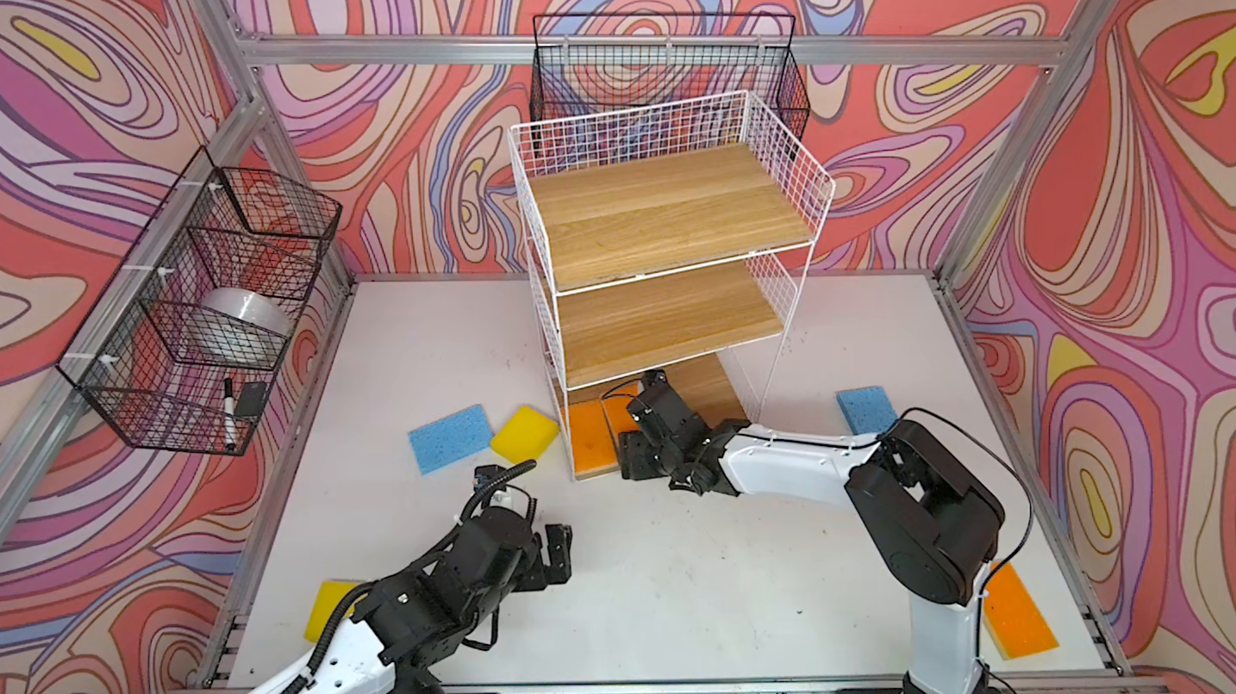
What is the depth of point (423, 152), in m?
1.07
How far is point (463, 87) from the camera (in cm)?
99.0
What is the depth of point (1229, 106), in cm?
70.2
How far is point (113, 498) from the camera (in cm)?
70.0
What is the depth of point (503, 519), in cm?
63.3
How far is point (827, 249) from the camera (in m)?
1.26
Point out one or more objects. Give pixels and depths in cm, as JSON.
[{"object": "blue sponge", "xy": [461, 435], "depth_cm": 99.1}]
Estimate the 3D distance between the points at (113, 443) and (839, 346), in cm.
105.4
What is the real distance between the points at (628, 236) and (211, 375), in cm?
53.0
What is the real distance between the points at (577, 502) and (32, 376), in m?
0.64
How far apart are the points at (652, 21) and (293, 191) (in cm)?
56.1
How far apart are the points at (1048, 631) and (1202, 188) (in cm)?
56.7
